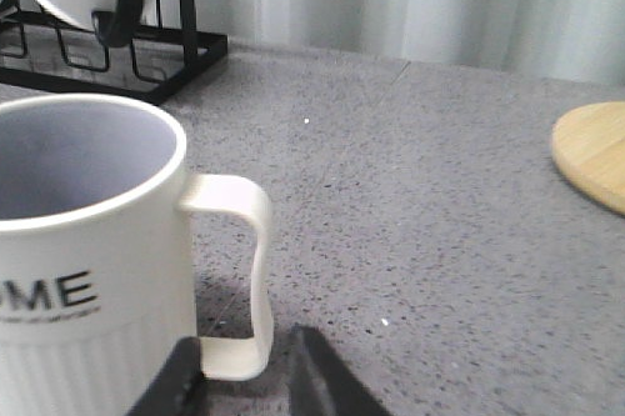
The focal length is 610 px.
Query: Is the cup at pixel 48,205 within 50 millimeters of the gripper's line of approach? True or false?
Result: false
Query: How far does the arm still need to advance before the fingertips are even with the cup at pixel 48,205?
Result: The fingertips would draw level with the cup at pixel 48,205 after a forward move of 109 millimeters.
